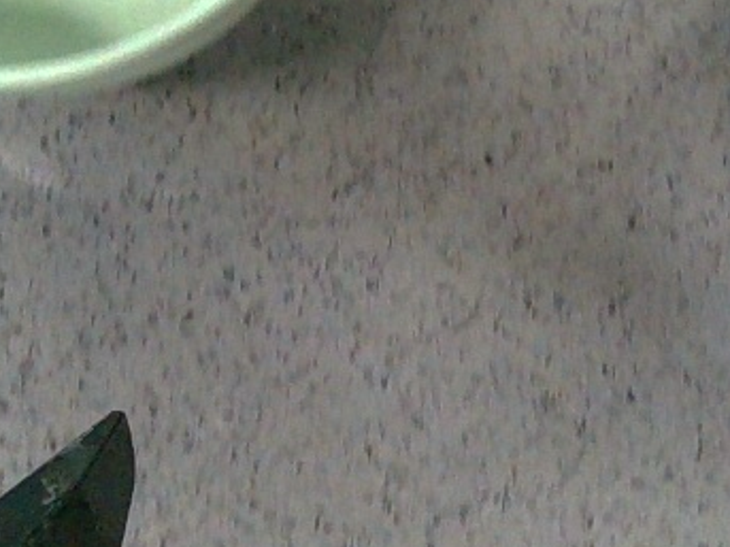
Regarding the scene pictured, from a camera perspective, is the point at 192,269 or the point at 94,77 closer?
the point at 94,77

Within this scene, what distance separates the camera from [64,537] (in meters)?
0.084

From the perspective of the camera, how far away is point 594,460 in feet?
0.679

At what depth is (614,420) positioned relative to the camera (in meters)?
0.208

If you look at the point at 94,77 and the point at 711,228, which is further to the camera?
the point at 711,228

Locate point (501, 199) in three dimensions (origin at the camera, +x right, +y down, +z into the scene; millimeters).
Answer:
(34, -19, 212)

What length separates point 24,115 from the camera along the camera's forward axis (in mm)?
208

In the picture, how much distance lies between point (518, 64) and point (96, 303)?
0.121 m

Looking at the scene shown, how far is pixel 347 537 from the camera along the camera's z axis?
202mm

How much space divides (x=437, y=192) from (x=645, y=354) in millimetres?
66

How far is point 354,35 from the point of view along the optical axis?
0.215m

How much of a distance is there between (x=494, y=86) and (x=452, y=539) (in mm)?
113

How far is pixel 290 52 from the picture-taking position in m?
0.213

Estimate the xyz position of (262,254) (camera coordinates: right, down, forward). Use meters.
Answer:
(-0.025, -0.005, 0.208)

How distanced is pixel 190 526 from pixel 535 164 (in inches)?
4.78

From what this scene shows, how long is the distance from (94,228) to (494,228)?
0.098 m

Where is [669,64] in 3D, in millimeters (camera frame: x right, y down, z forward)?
(80, -55, 219)

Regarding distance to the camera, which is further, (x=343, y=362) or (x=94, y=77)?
(x=343, y=362)

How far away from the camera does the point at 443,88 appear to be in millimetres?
215

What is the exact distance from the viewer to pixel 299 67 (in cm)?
21.3

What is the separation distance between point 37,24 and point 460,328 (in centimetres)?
12.9
